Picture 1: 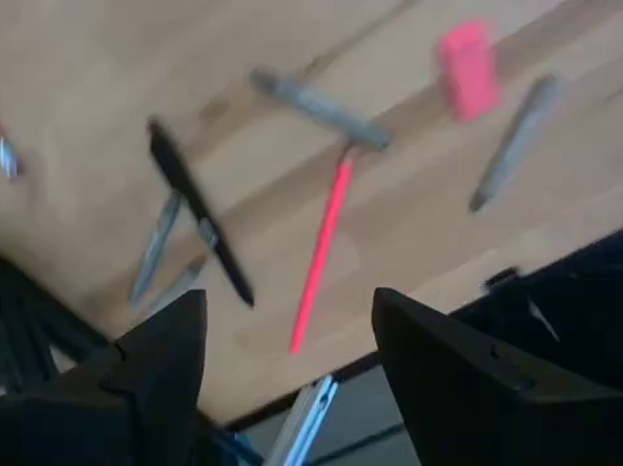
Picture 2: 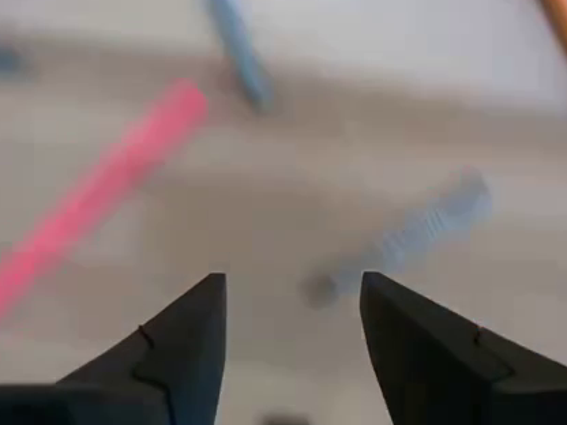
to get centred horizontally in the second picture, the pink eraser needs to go right.
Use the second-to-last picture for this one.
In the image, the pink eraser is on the right.
